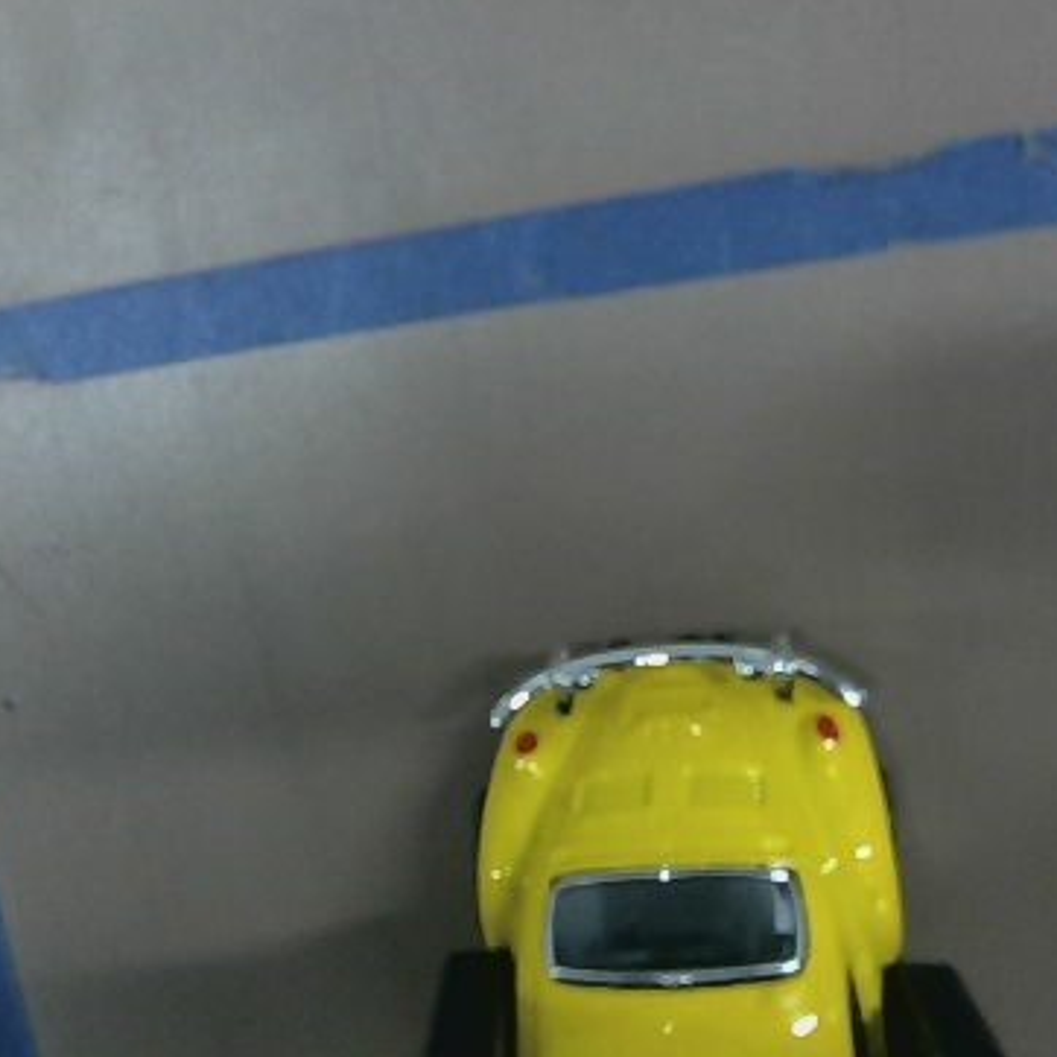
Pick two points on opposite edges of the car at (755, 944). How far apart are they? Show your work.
Real size ≈ 4.2 cm
Endpoints: (489, 944), (900, 944)
Size in the image = 900 - 489 = 411 px
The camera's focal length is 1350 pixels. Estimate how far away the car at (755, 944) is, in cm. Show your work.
Depth = focal length × real size / size in the image = 1350 × 4.2 / 411 = 13.8 cm
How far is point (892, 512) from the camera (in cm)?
15.2
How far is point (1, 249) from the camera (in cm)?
16.1
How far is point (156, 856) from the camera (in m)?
0.176
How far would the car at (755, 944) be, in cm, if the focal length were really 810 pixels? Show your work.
Depth = focal length × real size / size in the image = 810 × 4.2 / 411 = 8.3 cm
